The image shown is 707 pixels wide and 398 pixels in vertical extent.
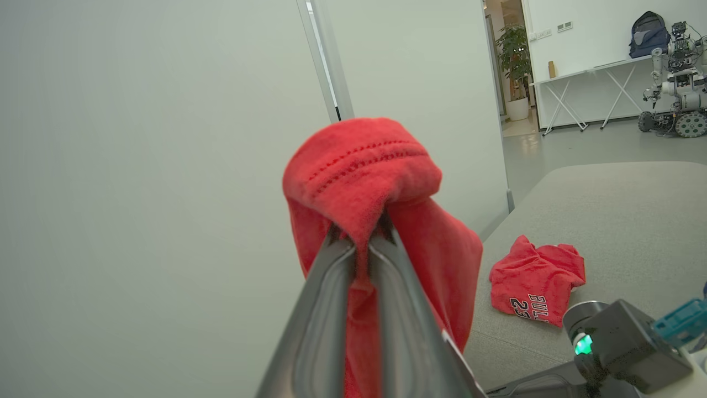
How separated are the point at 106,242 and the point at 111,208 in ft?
0.18

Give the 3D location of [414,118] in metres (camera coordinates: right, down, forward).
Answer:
(0.199, -0.236, 0.890)

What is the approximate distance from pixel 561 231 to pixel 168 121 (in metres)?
0.93

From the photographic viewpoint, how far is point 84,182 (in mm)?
393

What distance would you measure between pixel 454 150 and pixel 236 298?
2.940ft

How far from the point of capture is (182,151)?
0.48 metres

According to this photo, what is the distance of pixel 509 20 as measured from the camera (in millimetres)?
3983

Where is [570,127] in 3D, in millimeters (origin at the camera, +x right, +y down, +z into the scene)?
(3146, -900, 3837)

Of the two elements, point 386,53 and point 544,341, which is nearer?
point 544,341

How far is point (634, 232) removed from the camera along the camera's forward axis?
1.971ft

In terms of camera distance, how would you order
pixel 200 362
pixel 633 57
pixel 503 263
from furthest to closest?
1. pixel 633 57
2. pixel 503 263
3. pixel 200 362

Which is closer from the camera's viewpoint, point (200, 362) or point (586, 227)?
point (200, 362)

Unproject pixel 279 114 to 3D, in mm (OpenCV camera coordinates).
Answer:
(-166, -169, 598)

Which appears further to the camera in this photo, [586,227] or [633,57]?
[633,57]

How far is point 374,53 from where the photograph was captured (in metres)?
0.76

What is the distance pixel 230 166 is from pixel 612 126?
15.272 feet

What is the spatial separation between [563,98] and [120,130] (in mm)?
4786

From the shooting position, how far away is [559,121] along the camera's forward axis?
382.3 centimetres

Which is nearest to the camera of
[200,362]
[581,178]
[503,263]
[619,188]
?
[200,362]

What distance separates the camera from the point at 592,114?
3.51m

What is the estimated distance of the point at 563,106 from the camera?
12.218 ft

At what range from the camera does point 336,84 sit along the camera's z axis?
68.9cm

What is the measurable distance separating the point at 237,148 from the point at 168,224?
187 mm
